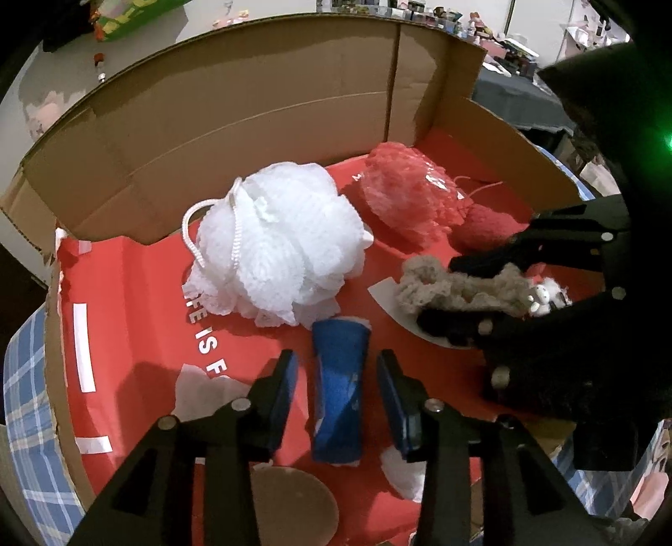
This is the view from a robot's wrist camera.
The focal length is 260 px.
Question: So how far away from us is the cardboard box seen at 235,113 in this picture?
Answer: 129 mm

Question: Say the depth of the spot at pixel 371,361.
Answer: 139 mm

Question: Please report the distance between the lens and the spot at pixel 469,379.
Answer: 135 mm

Question: How far is the cardboard box seen at 235,113 from the spot at pixel 356,110?
Answer: 97 mm

Question: Need depth of the spot at pixel 132,221 from the camera.
Answer: 144 mm

